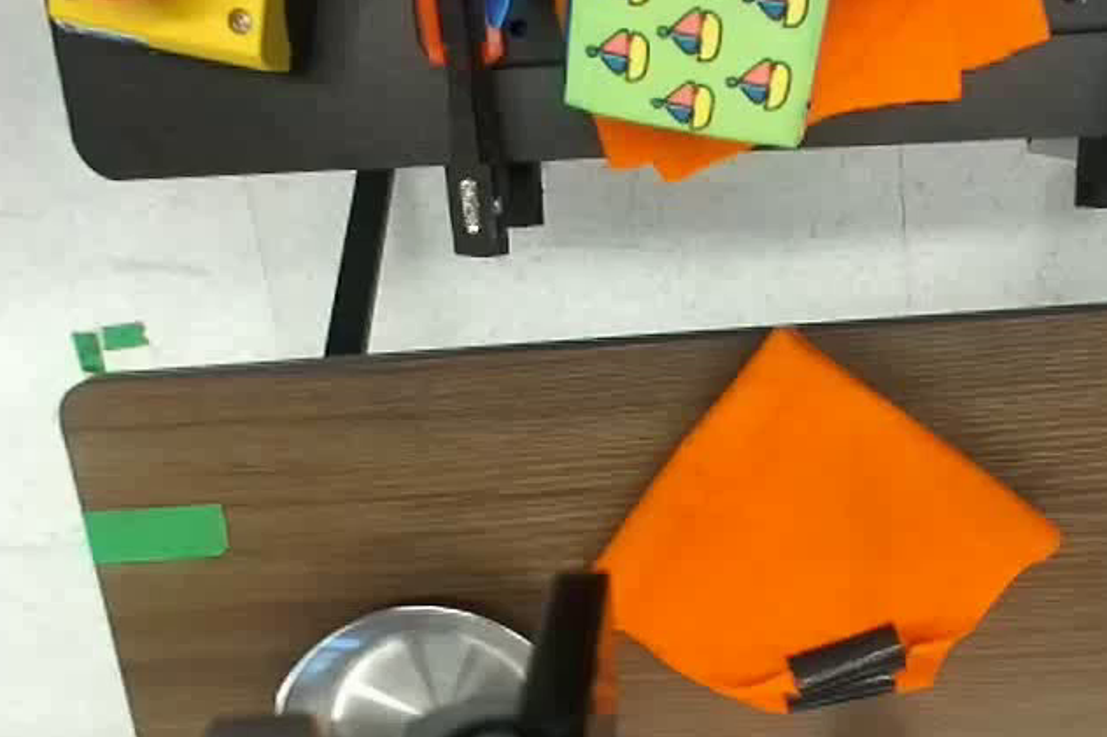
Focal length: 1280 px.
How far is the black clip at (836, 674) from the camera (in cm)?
56.1
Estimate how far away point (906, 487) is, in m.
0.545
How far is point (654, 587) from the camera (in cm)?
55.8
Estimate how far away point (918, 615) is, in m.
0.570
